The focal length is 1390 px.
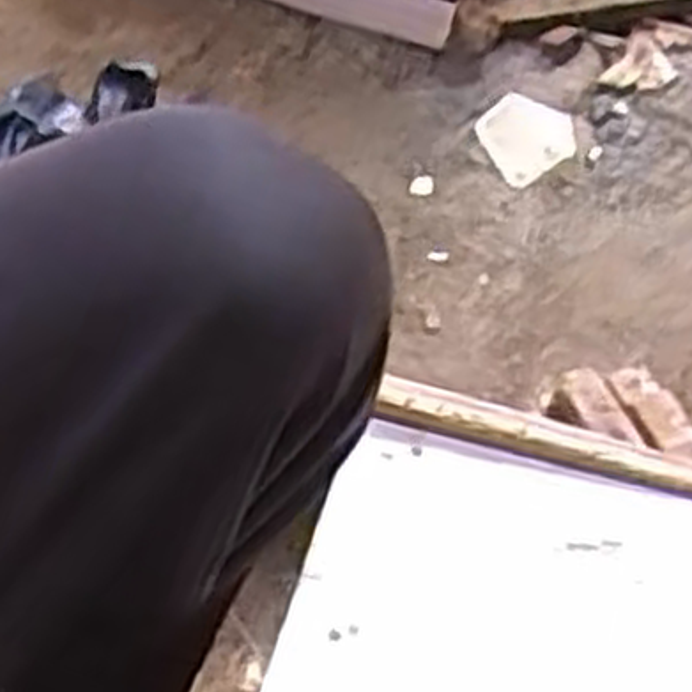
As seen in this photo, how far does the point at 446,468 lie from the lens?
1.866 ft

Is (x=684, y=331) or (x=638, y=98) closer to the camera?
(x=684, y=331)

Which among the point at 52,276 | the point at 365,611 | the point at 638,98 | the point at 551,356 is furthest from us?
the point at 638,98

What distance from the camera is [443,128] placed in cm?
120.6

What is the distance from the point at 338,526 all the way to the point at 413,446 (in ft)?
0.169

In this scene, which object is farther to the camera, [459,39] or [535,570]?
[459,39]

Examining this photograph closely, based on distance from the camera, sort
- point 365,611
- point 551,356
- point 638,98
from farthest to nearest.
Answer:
1. point 638,98
2. point 551,356
3. point 365,611

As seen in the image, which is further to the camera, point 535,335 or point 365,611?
point 535,335

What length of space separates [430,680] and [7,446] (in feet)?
0.646

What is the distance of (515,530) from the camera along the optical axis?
546 millimetres

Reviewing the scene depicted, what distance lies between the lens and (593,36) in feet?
4.120

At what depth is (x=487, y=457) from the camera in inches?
22.44

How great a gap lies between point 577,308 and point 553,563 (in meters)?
0.526

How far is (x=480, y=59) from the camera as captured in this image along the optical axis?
125.7cm

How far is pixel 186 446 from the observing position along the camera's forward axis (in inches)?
14.98

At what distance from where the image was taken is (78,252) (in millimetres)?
376

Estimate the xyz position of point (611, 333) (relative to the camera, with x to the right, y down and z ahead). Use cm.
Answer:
(19.1, -1.0, 103.5)

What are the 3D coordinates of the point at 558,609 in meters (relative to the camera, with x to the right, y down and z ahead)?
(0.077, 0.096, 0.529)

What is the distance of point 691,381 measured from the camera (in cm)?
100.3

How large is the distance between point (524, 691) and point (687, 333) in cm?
56.3

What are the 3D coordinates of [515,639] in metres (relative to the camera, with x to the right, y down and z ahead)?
(0.060, 0.105, 0.519)

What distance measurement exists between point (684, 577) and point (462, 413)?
103 mm

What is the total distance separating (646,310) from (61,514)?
721mm
